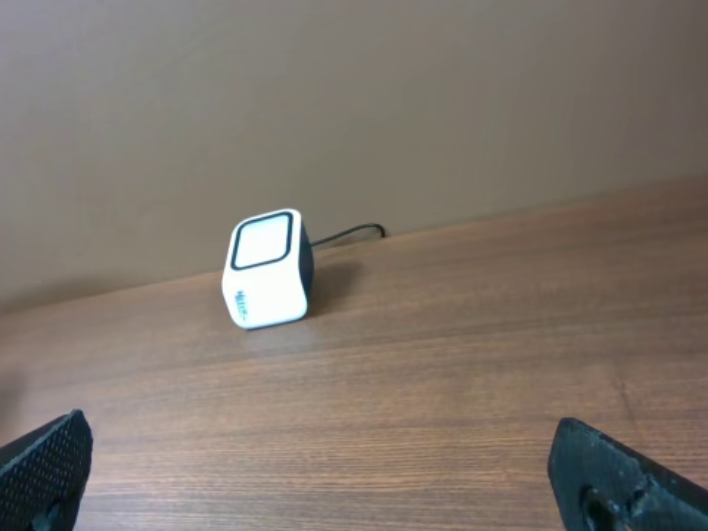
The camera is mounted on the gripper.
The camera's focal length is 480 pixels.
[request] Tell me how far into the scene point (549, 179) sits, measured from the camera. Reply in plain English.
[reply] Point (549, 179) appears at a camera distance of 0.577 m.
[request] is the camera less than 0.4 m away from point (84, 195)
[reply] No.
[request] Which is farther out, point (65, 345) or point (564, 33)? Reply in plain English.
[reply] In this photo, of point (65, 345) and point (564, 33), the more distant one is point (65, 345).
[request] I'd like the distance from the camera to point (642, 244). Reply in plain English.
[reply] In this image, the depth of point (642, 244) is roughly 0.464 m.
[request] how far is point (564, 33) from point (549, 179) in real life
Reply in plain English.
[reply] Point (549, 179) and point (564, 33) are 0.157 m apart.
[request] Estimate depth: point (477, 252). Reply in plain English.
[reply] The camera sees point (477, 252) at a depth of 0.536 m.
